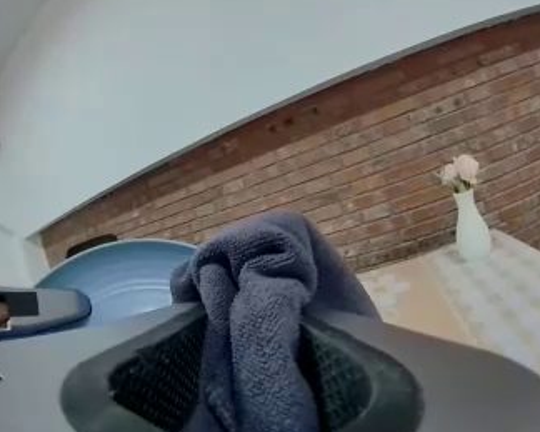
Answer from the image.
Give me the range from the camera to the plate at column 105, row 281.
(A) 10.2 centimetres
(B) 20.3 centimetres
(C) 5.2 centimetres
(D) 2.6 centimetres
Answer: B
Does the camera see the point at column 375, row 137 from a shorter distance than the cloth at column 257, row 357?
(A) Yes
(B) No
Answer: B
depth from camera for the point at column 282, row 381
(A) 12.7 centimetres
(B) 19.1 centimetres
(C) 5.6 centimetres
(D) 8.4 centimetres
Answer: D
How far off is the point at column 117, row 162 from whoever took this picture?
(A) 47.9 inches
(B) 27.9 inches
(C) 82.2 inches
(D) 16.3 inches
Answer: A
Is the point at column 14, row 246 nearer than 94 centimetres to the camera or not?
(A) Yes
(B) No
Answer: B
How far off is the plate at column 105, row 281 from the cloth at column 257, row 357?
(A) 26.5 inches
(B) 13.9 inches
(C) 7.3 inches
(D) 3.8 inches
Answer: C
